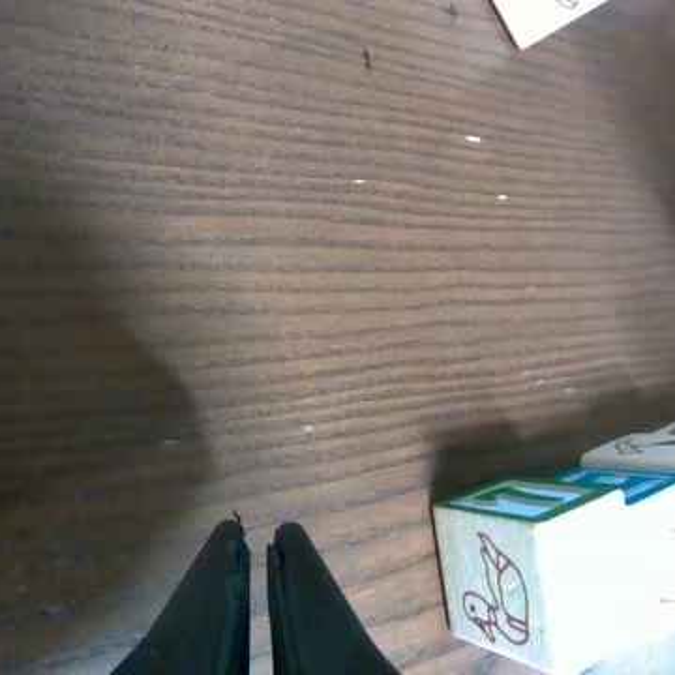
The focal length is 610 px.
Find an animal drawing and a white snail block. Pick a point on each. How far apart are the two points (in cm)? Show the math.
Animal drawing: pixel (499, 615), depth ≈ 12.9 cm
White snail block: pixel (557, 578), depth ≈ 12.1 cm
Gap across the image ≈ 1.4 cm
Depth gap = 12.9 - 12.1 = 0.8 cm
Straight-line distance = √(gap across the image² + depth gap²) = √(1.4² + 0.8²) = 1.6 cm
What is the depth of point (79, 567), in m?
0.102
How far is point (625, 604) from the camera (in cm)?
12.9
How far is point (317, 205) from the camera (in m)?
0.135
